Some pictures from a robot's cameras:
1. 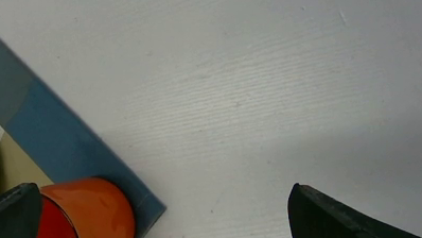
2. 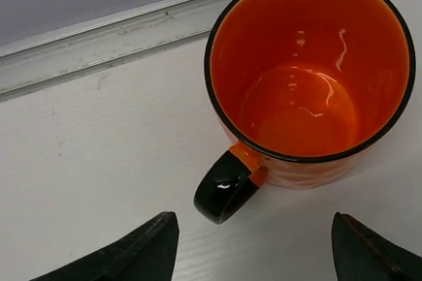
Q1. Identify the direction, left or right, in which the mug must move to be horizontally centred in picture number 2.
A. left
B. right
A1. A. left

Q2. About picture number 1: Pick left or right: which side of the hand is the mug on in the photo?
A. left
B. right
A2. A. left

